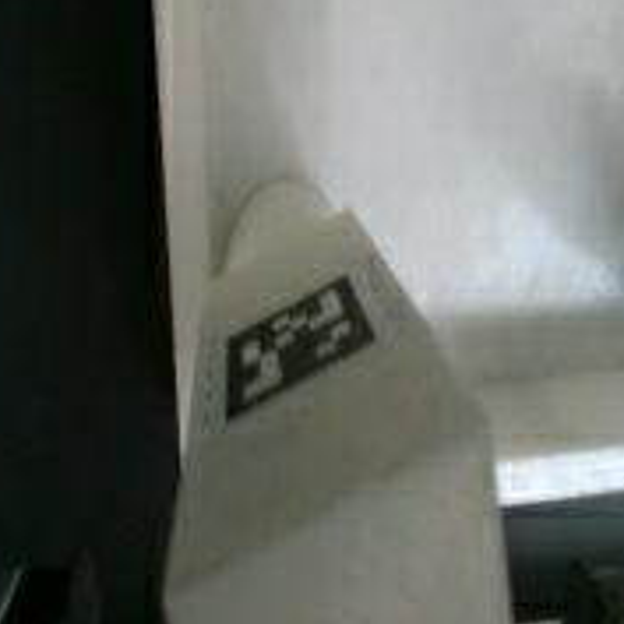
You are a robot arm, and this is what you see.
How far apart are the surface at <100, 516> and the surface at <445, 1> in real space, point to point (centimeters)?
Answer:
~12.0 cm
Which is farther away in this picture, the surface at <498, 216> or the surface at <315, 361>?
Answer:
the surface at <498, 216>
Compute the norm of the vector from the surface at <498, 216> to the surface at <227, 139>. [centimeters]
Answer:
~7.2 cm
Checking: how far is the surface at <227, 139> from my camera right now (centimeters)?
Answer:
~13.7 cm
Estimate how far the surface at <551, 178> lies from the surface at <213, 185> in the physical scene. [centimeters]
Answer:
~8.8 cm
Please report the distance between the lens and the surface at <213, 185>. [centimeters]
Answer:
~13.9 cm
